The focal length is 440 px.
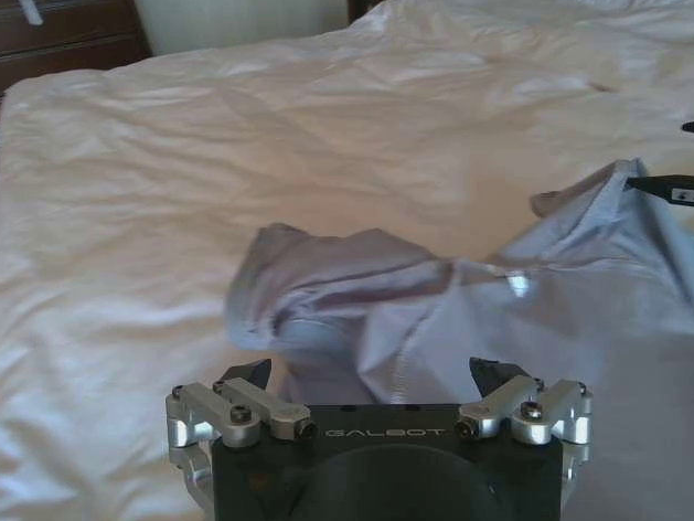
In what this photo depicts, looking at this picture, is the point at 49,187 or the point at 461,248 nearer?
the point at 461,248

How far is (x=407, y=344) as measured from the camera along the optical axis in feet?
0.914

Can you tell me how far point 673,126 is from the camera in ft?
2.212

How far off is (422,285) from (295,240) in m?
0.093

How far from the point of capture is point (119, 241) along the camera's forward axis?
0.534 m

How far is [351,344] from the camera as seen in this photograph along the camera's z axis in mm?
288

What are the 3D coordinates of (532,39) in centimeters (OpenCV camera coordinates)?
(42.3, -50.5, 98.9)

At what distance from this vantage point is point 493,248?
0.496 m

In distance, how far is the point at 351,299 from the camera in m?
0.286

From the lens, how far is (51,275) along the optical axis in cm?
48.9

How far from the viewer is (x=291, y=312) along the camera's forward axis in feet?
0.913

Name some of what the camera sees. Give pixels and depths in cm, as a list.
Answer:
- jacket (358, 307): 28.6 cm

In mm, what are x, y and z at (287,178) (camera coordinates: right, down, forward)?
(-86, -119, 634)

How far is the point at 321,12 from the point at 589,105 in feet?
10.277

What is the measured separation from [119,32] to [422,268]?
8.992 ft

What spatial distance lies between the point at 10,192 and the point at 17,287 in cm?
29.0

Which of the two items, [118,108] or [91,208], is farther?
[118,108]
